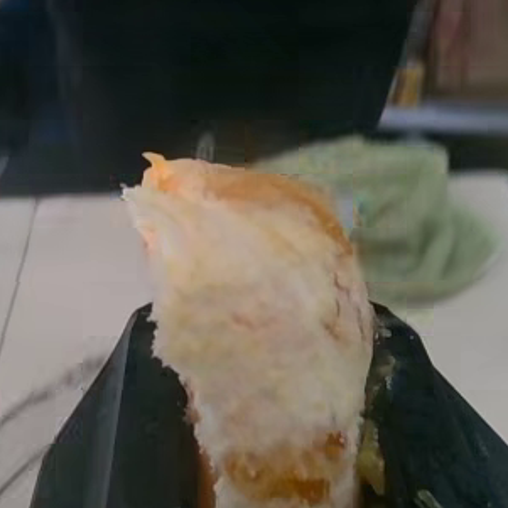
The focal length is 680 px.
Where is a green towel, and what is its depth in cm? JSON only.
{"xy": [424, 247], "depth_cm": 44.9}
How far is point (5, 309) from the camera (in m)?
0.448
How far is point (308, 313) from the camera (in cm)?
6.3
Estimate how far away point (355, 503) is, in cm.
6.1
